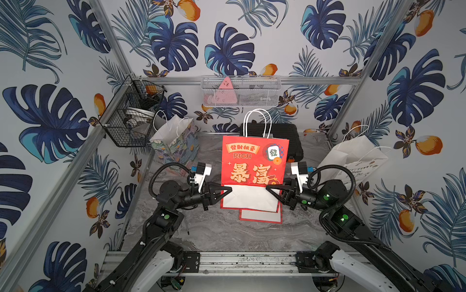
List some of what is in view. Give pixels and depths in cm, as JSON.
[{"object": "floral paper bag", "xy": [177, 137], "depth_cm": 85.7}]
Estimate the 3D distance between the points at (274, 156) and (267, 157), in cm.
2.2
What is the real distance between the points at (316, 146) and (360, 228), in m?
0.75
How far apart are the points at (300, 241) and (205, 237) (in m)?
0.43
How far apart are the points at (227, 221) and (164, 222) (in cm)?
39.3
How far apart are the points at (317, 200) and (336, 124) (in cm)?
79.8
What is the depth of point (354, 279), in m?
0.57
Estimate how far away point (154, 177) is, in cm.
47.4
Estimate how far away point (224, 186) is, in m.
0.62
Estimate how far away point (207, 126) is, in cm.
124.6
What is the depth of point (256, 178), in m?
0.61
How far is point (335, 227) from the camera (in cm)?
52.1
